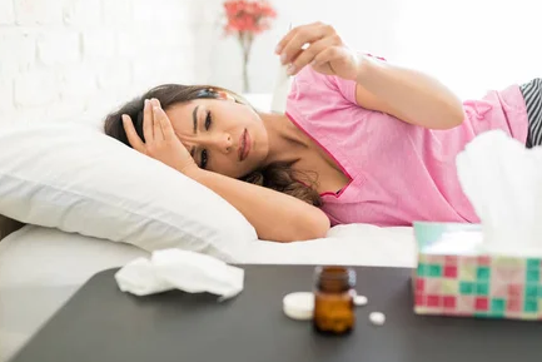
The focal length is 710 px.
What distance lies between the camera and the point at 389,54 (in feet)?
9.13

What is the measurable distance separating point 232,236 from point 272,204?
0.61 feet

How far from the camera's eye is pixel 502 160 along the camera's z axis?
0.74 metres

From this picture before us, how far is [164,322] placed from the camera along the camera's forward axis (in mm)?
754

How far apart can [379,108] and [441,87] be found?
0.13m

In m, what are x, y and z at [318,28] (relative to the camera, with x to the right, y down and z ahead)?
(0.07, -0.24, 1.09)

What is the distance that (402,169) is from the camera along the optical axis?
4.68 feet

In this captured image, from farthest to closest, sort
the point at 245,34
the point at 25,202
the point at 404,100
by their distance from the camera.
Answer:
the point at 245,34 → the point at 404,100 → the point at 25,202

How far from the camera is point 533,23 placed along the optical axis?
105 inches

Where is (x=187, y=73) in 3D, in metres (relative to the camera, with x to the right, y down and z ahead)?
(-0.30, -0.39, 2.54)

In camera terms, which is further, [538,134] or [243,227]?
[538,134]

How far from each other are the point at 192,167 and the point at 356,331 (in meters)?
0.67

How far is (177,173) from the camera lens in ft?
3.86

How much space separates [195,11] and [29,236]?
63.4 inches

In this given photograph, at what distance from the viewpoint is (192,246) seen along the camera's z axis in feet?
3.58

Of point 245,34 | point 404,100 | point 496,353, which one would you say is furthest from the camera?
point 245,34

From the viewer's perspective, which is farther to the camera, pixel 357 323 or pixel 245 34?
pixel 245 34

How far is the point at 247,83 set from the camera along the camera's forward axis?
2.78 metres

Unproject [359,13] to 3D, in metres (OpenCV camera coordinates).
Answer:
(0.35, -0.66, 2.76)

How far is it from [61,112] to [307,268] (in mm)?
773

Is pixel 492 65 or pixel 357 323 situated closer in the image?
pixel 357 323

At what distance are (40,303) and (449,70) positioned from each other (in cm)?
209

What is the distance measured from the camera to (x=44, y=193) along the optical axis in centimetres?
109
